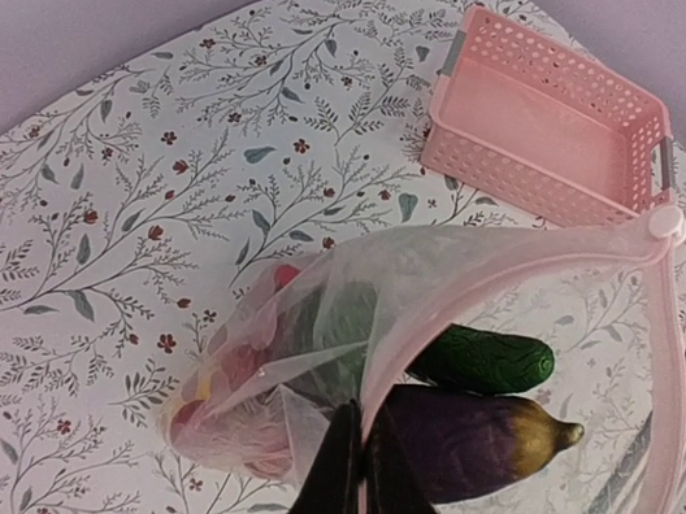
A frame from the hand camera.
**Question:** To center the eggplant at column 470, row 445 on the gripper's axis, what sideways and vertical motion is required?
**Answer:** Right 50 millimeters / down 93 millimeters

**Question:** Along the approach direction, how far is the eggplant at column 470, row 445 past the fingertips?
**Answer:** 49 millimeters

